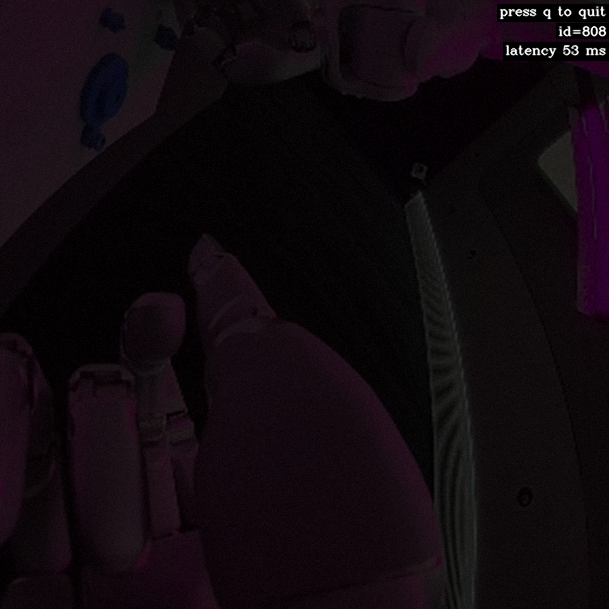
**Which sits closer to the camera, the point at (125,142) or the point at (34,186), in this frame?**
Of the point at (125,142) and the point at (34,186), the camera is closer to the point at (34,186).

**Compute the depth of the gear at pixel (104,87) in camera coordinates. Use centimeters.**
In this image, the depth of the gear at pixel (104,87) is roughly 18.4 centimetres.

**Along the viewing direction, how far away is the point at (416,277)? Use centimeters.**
The estimated depth of the point at (416,277) from the camera is 237.6 centimetres.

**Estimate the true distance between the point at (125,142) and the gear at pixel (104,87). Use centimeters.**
The point at (125,142) and the gear at pixel (104,87) are 15.8 centimetres apart.

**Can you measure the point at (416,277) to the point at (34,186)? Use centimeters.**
The direct distance between the point at (416,277) and the point at (34,186) works out to 250.3 centimetres.

